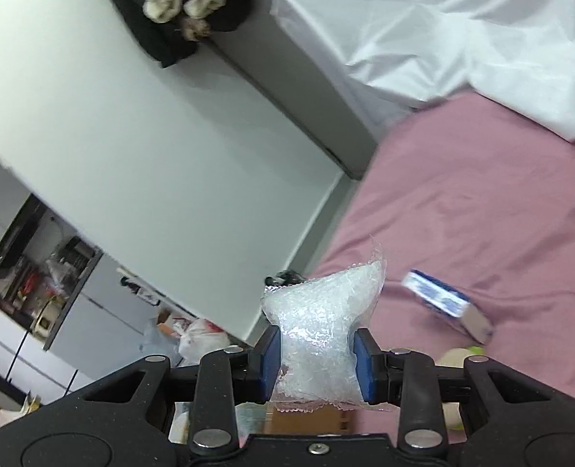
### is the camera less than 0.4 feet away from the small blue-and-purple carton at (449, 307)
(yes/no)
no

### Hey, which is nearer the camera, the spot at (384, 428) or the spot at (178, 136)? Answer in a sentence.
Of the spot at (178, 136) and the spot at (384, 428), the one nearer the lens is the spot at (384, 428).

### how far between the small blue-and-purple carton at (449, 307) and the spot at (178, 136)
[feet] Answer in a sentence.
The distance of the small blue-and-purple carton at (449, 307) from the spot at (178, 136) is about 4.3 feet.

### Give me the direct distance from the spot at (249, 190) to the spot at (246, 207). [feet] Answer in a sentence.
distance from the spot at (249, 190) to the spot at (246, 207) is roughly 0.2 feet

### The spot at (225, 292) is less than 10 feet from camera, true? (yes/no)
yes

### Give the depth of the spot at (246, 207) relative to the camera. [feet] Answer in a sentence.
The spot at (246, 207) sits 4.8 feet from the camera.

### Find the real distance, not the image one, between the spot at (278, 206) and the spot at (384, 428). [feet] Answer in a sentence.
The direct distance between the spot at (278, 206) and the spot at (384, 428) works out to 4.2 feet.

